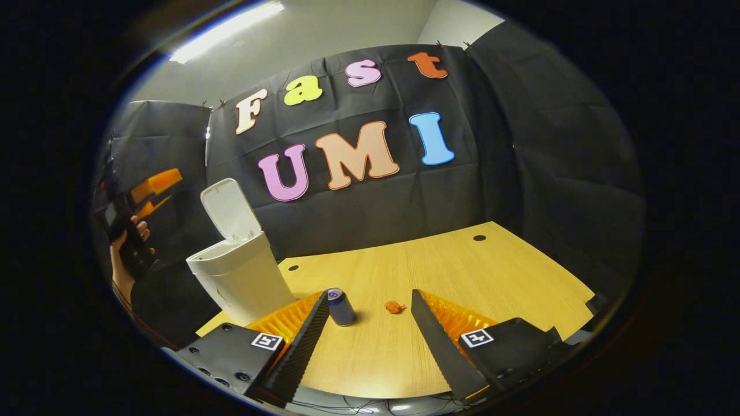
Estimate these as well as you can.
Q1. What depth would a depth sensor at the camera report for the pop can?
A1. 39.3 cm

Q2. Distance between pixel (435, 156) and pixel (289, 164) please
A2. 73.4 cm

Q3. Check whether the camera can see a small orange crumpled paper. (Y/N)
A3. Y

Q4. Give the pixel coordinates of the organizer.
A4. not in this picture

